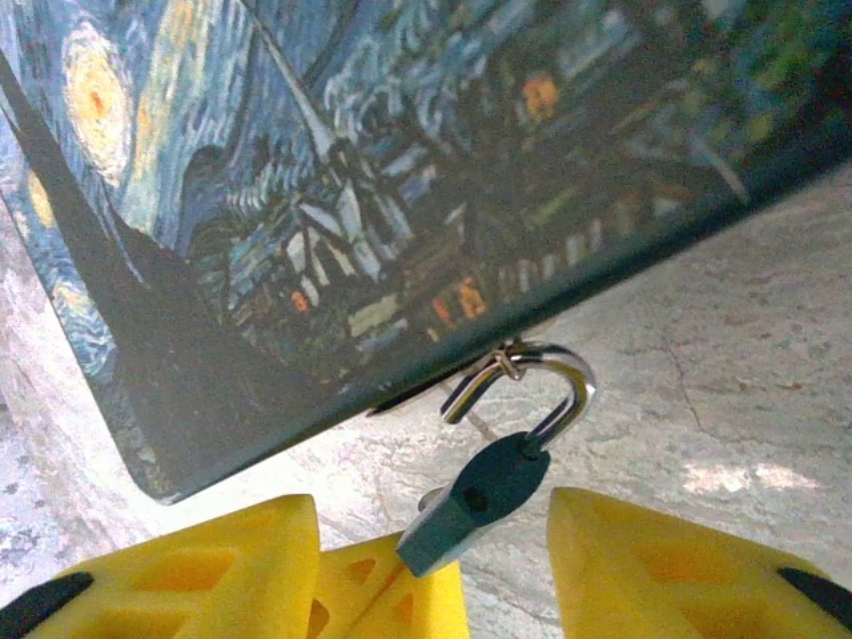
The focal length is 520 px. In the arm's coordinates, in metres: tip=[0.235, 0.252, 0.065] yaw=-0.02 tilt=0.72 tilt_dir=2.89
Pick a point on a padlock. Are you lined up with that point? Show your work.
Padlock: at (473, 499)
Spot straight below the gripper: (457, 498)
Error right in the picture ≈ 0.003 m
Error up in the picture ≈ 0.001 m
Picture right, in the arm's axes = (cos(yaw), sin(yaw)) = (cos(-0.02), sin(-0.02)) = (1.000, -0.020)
Picture up, in the arm's axes = (-sin(yaw), cos(yaw)) = (0.020, 1.000)
Move = error right * picture right + error up * picture up = 0.003 * (1.000, -0.020) + 0.001 * (0.020, 1.000) = (0.003, 0.001) m
New position = tip + move = (0.235, 0.252) + (0.003, 0.001) = (0.238, 0.253) m
Distance to move = sqrt(0.003^2 + 0.001^2) = 0.003 m
Lined up (within 0.02 m)? 0.003 < 0.02, so yes
